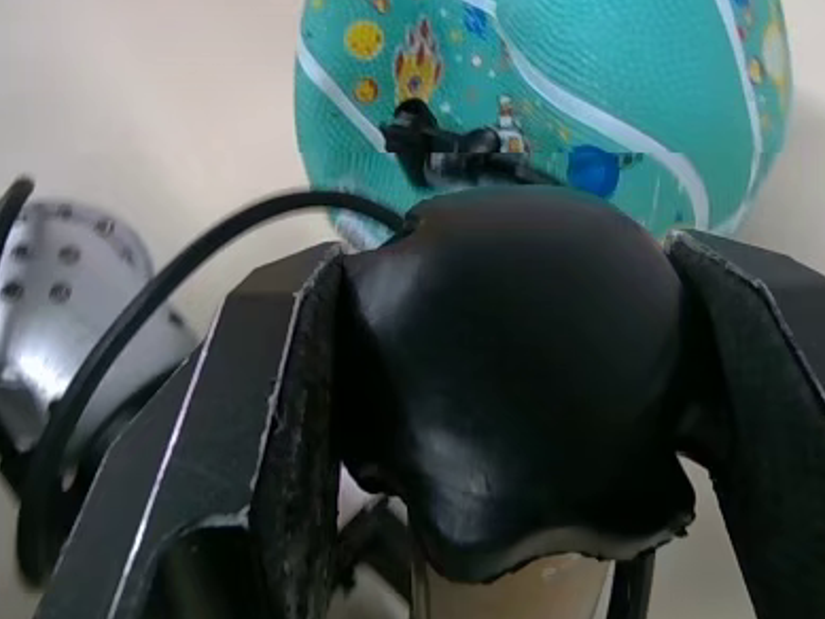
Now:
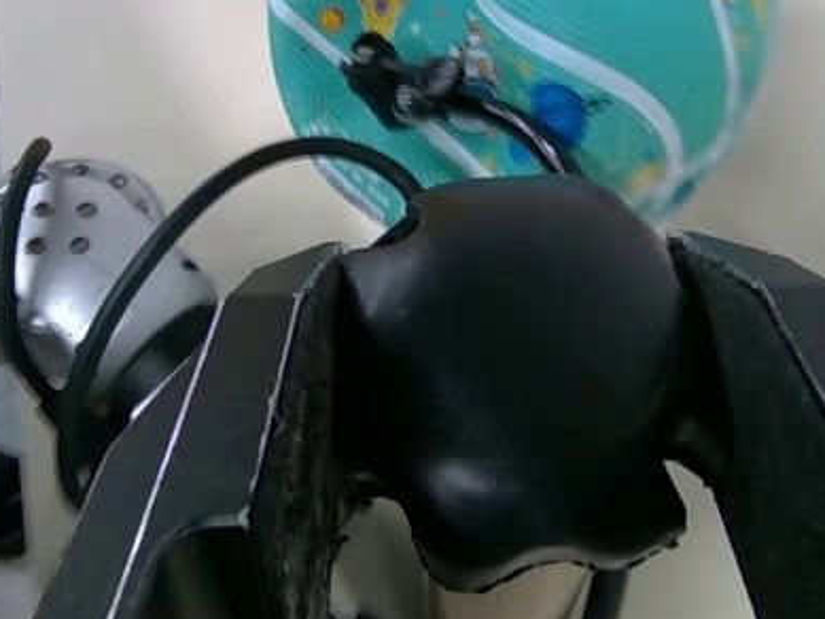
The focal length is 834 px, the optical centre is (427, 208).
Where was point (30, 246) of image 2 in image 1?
[6, 292]
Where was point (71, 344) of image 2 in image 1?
[43, 401]
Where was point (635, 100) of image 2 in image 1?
[667, 161]
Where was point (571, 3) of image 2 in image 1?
[607, 71]
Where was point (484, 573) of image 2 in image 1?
on the gripper
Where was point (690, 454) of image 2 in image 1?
on the gripper
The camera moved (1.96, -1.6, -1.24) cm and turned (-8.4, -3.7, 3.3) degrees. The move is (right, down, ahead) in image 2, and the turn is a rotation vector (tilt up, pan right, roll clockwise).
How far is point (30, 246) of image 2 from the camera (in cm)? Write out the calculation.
Match in image 1: (6, 292)
Lens distortion: small
Corrected for the turn = (6, 292) rotated by (8.4, 3.7, -3.3) degrees = (76, 191)
Parallax in y = 191 - 246 = -55 px
Pixels from centre = 191 - 208 = -17 px
Depth = (focal length * move down - pixels from centre * move ahead) / parallax = (834 * (-1.6) - (-17) * (-1.24)) / (-55) = (-1334.4 - 21.08) / (-55) = -1355.48 / (-55) = 24.6 cm
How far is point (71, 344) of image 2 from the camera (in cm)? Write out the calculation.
Match in image 1: (43, 401)
Lens distortion: small
Corrected for the turn = (43, 401) rotated by (8.4, 3.7, -3.3) degrees = (122, 291)
Parallax in y = 291 - 344 = -53 px
Pixels from centre = 291 - 208 = 83 px
Depth = (focal length * move down - pixels from centre * move ahead) / parallax = (834 * (-1.6) - 83 * (-1.24)) / (-53) = (-1334.4 - (-102.92)) / (-53) = -1231.48 / (-53) = 23.2 cm
